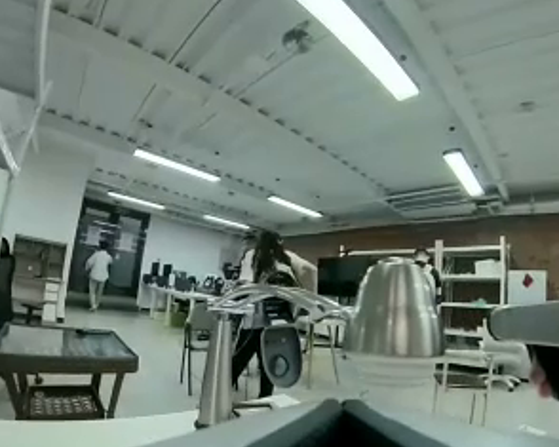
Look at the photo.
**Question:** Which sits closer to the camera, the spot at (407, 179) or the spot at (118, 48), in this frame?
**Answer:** the spot at (118, 48)

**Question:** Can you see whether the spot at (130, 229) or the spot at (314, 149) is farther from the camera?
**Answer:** the spot at (130, 229)

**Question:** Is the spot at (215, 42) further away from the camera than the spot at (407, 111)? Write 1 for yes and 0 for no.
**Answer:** 0

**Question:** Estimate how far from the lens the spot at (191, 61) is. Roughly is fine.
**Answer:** 2.5 meters

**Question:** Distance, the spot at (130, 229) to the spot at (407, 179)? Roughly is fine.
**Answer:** 5.3 meters

